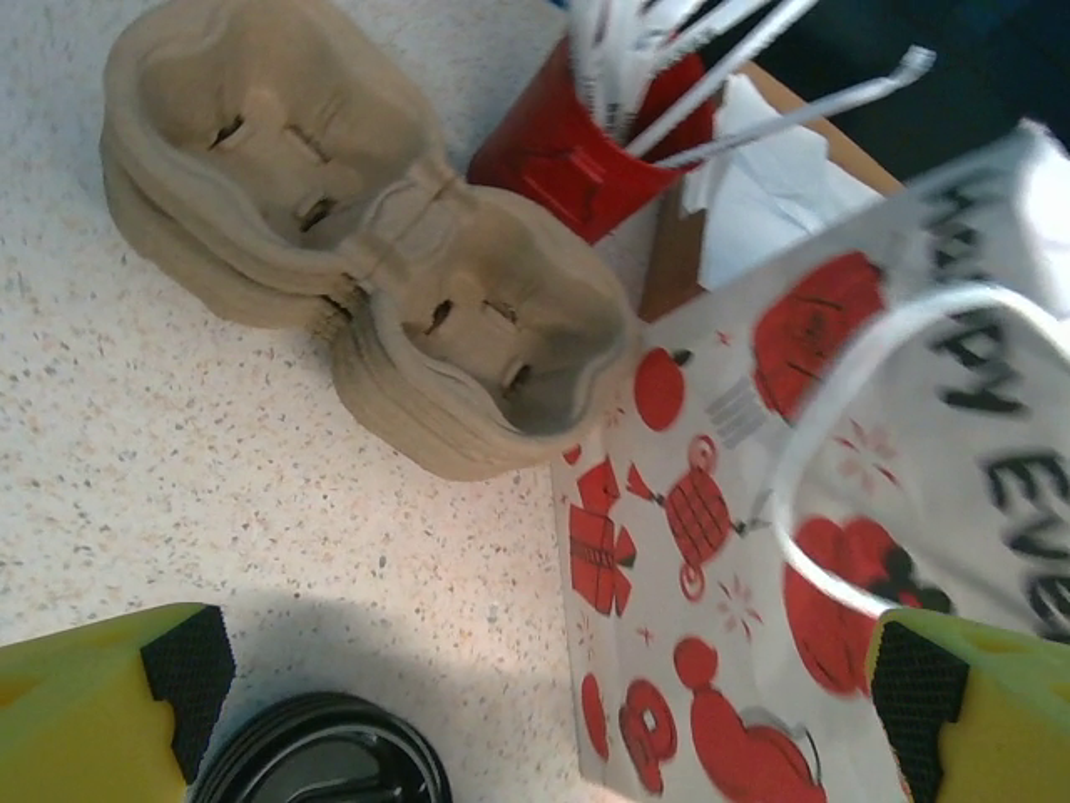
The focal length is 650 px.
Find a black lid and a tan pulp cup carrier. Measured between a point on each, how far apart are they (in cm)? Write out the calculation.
Black lid: pixel (325, 745), depth ≈ 24.6 cm
Tan pulp cup carrier: pixel (276, 171), depth ≈ 26.7 cm
Difference in the image plane ≈ 22.7 cm
Depth difference = 26.7 - 24.6 = 2.1 cm
Distance = √(difference in the image plane² + depth difference²) = √(22.7² + 2.1²) = 22.8 cm
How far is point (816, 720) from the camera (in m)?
0.206
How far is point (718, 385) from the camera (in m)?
0.251
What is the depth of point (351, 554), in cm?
30.8
